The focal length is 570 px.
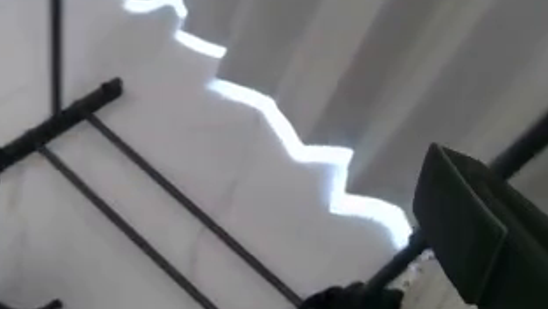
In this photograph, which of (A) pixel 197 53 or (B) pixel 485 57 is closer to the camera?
(B) pixel 485 57

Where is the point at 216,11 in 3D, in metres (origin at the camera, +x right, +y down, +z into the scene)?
(-0.148, -0.358, 1.436)

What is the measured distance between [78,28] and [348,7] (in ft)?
2.233

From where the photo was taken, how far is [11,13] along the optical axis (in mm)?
1373

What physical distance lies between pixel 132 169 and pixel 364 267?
54.7 cm

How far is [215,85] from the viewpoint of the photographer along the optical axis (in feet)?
4.705

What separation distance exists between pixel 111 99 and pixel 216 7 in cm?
35.2

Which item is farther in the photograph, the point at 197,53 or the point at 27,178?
the point at 197,53

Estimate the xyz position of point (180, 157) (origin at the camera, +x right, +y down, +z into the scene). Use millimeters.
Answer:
(-219, 5, 1294)

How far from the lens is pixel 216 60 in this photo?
1.473 metres

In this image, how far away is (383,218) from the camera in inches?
53.43

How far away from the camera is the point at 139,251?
113.1cm

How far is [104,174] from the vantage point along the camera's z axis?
121.3 centimetres

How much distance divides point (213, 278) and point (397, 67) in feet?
1.855

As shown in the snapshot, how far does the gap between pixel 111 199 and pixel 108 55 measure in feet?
1.346

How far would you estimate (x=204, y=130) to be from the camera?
1.353m

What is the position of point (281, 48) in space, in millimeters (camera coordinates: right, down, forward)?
(10, -246, 1359)

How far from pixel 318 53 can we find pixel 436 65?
0.866 feet

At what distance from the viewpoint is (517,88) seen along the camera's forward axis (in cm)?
108.2

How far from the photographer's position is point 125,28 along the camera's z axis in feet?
4.765

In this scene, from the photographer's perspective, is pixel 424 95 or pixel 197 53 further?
pixel 197 53
